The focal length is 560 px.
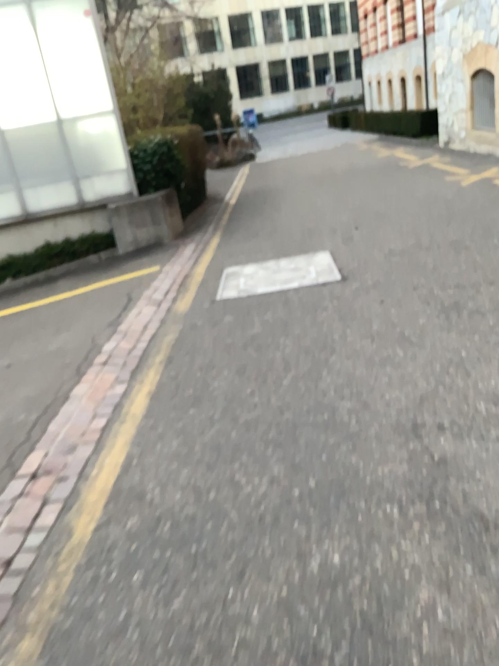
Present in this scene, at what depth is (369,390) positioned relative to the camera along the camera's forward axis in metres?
2.88

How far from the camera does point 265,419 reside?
2812 mm

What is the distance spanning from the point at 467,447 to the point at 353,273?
2.69 metres

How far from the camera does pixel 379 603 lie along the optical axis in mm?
1643

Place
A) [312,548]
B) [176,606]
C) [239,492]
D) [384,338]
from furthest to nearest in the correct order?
[384,338] → [239,492] → [312,548] → [176,606]

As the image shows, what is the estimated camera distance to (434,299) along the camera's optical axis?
3934 mm

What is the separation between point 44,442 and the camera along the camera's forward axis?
2.96 metres

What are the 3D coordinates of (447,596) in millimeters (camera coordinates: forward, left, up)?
(1625, -575, -781)

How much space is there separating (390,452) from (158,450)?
3.59 ft

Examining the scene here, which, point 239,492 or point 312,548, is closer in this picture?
point 312,548

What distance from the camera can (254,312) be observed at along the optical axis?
4352 millimetres

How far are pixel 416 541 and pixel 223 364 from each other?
6.26 ft

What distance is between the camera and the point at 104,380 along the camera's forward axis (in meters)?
3.63

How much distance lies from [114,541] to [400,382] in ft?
5.21

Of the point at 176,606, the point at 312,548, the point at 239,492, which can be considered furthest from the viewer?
the point at 239,492

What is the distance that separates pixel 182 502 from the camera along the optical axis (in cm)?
229

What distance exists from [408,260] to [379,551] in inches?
135

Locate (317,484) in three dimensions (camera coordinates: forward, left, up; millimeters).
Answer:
(2236, -274, -629)

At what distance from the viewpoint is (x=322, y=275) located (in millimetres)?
4859

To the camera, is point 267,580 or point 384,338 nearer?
point 267,580

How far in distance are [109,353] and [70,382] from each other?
0.46 metres

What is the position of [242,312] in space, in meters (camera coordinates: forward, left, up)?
(4.40, 0.05, 0.11)
